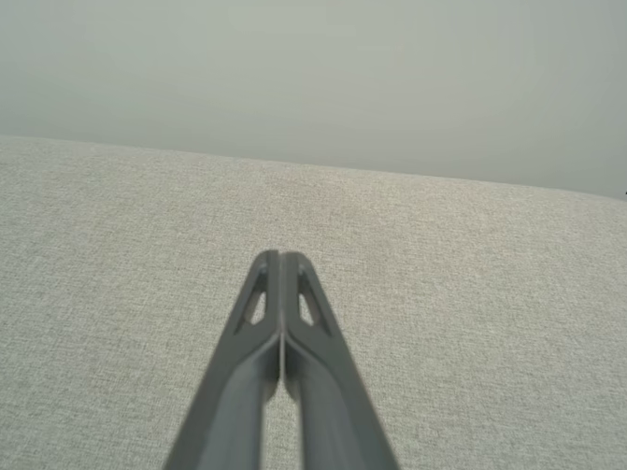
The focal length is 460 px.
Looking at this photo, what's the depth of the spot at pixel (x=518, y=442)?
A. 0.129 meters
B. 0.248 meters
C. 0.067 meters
B
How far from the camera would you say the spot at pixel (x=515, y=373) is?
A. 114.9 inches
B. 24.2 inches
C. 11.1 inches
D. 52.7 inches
C
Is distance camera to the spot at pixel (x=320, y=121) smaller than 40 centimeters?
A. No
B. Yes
A
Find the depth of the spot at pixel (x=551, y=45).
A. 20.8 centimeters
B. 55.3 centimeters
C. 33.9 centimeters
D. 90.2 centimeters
B
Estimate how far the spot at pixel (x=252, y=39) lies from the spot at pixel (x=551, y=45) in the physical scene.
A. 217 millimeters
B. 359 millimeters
B
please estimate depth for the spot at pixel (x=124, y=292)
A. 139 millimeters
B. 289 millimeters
B
